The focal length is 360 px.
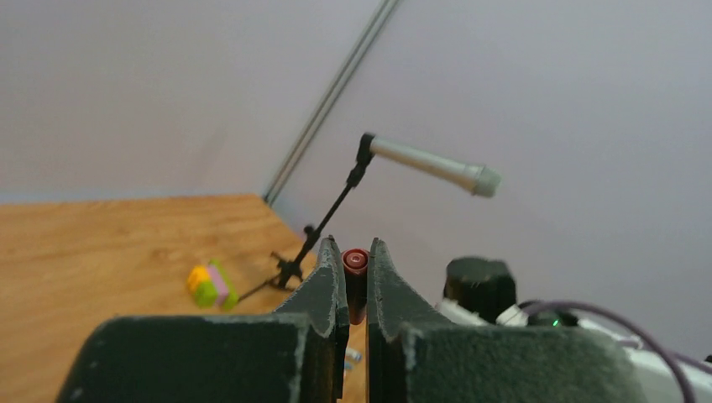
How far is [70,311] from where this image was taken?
1.525 feet

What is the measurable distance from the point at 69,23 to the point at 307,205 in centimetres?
63.0

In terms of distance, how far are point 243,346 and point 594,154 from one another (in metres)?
0.809

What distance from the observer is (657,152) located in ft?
2.126

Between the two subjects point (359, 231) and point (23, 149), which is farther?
point (359, 231)

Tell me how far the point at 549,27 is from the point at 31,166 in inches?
36.67

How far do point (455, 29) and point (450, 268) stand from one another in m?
0.620

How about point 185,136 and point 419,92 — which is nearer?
point 185,136

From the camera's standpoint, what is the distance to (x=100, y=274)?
0.530 meters

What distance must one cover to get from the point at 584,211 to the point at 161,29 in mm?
806

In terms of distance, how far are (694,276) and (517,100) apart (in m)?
0.448

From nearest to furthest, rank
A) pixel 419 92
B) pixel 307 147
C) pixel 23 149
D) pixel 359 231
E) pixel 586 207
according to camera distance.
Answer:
pixel 23 149
pixel 586 207
pixel 419 92
pixel 359 231
pixel 307 147

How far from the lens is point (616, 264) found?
26.86 inches

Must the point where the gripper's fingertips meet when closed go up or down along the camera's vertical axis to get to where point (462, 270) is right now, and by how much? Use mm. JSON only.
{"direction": "down", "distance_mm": 53}

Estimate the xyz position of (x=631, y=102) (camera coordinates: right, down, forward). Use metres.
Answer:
(0.496, -0.190, 0.661)

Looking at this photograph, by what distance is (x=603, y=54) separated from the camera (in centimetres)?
67.7

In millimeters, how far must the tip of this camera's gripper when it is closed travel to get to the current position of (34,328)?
494

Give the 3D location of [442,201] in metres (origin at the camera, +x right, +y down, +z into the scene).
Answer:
(0.181, -0.007, 0.831)

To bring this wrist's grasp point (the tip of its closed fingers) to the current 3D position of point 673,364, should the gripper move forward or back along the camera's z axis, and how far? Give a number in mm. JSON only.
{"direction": "forward", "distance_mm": 226}

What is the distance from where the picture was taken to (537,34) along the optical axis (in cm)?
72.5

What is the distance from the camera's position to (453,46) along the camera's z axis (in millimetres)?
804

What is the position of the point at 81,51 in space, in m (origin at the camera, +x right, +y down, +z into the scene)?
(-0.384, -0.209, 0.489)

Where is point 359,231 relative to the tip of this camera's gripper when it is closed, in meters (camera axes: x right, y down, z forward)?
(-0.006, 0.050, 0.780)

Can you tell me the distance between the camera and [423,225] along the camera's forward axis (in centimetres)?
85.2

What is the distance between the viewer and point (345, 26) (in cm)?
83.3

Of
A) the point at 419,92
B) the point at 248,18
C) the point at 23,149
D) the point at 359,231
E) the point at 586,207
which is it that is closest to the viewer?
the point at 23,149

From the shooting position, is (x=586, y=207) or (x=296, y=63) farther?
(x=296, y=63)
